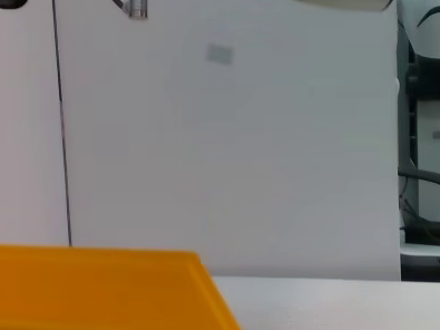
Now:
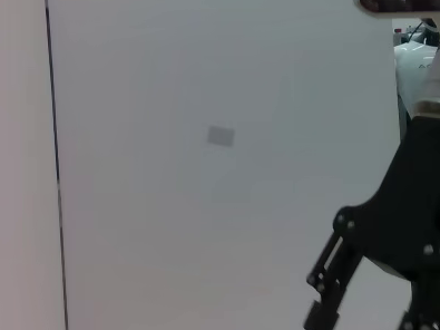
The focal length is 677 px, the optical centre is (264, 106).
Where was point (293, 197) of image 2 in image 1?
[290, 116]
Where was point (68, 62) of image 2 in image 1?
out of view
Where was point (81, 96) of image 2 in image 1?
[83, 11]
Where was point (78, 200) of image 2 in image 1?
[80, 113]
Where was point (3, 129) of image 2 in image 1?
[6, 40]
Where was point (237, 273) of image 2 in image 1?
[234, 187]
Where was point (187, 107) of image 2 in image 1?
[188, 25]
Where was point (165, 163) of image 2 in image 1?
[165, 79]
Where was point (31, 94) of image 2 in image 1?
[33, 6]
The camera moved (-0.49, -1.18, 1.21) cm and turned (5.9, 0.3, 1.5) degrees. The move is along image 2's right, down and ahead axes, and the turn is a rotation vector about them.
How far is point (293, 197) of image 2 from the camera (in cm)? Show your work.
Same point in image 1: (290, 116)
Lens distortion: small
With the camera's turn undone = (290, 116) rotated by (-5.9, -0.3, -1.5) degrees = (288, 185)
Parallax in y = 185 - 197 = -12 px
Pixels from centre = 185 - 106 = 79 px
Depth = (focal length · move down - pixels from centre · move ahead) / parallax = (677 · (-1.18) - 79 · 1.21) / (-12) = (-798.86 - 95.59) / (-12) = -894.45 / (-12) = 74.5 cm
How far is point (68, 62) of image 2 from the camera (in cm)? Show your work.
Same point in image 1: out of view, so can't triangulate
Depth ≈ 77.3 cm
